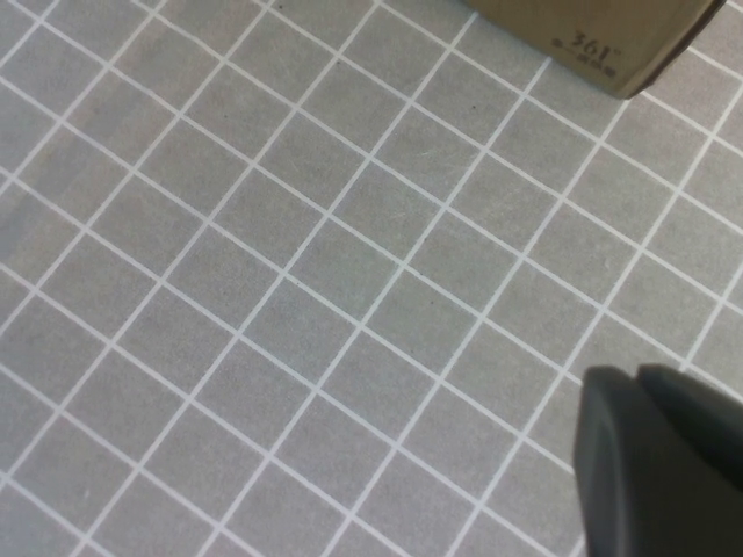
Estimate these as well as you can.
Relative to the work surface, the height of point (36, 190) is zero centimetres.
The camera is thirty-five centimetres above the work surface.
